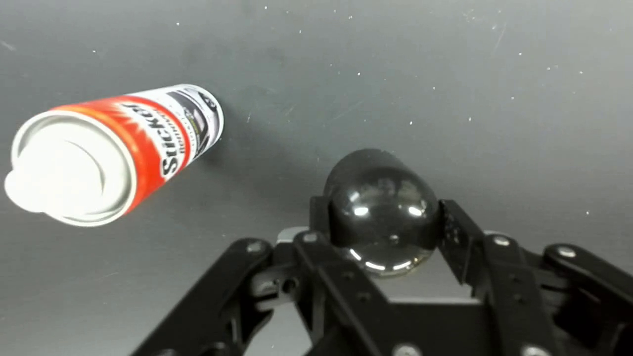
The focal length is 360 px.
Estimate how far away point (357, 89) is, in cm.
27.9
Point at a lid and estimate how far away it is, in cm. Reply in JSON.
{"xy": [381, 198], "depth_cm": 15.1}
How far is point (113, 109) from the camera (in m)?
0.163
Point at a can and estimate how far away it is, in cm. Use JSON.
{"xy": [144, 138], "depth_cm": 16.5}
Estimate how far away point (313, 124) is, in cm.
28.9
